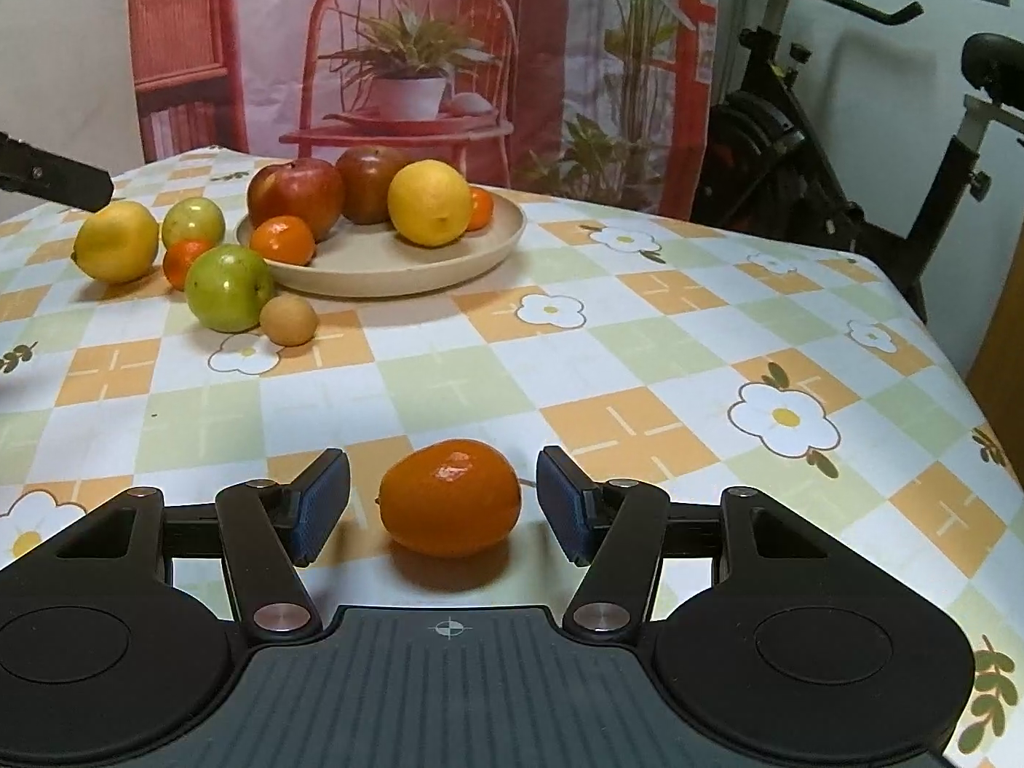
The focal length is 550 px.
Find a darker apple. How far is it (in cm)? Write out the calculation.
Position in the image: (368, 171)
Edge pixels: (350, 221), (379, 146)
Size in the image = sqrt((379 - 350)^2 + (221 - 146)^2) = 80 px
Real size ≈ 6.0 cm
Depth = focal length * real size / size in the image = 550 * 6.0 / 80 = 41.2 cm
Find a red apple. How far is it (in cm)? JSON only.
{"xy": [304, 188], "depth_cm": 33.4}
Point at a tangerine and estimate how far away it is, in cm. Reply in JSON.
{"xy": [450, 500], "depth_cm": 12.8}
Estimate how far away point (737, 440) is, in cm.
19.7
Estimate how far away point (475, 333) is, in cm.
27.4
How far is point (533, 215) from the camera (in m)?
0.44
